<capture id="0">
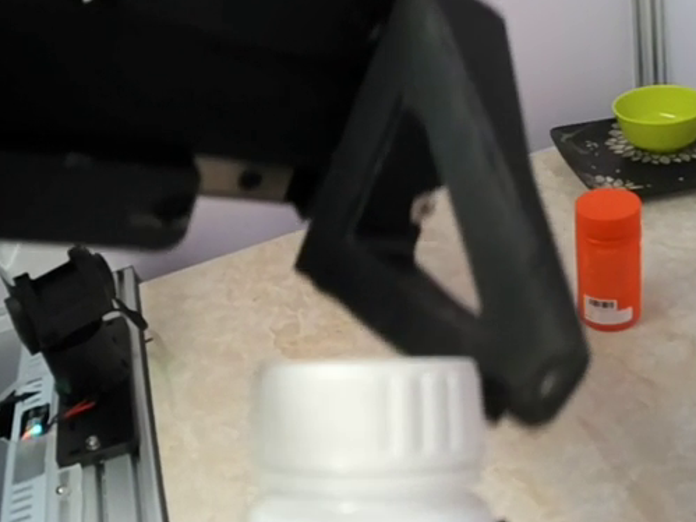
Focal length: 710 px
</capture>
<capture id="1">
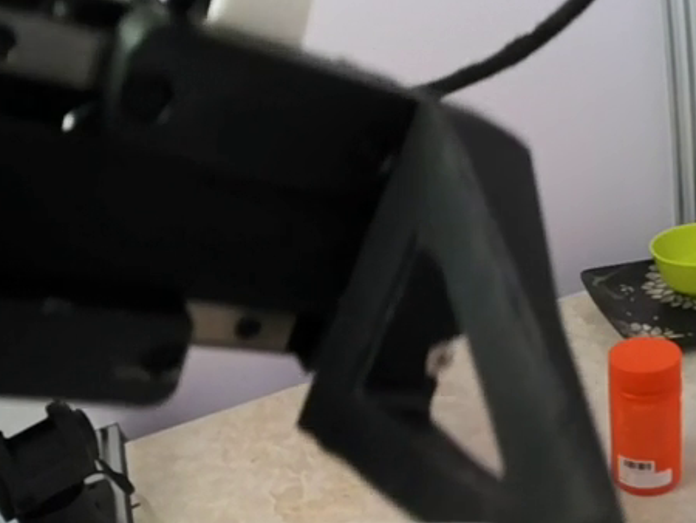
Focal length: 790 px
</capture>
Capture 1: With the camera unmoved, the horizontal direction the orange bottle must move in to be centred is left.
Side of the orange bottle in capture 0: right.
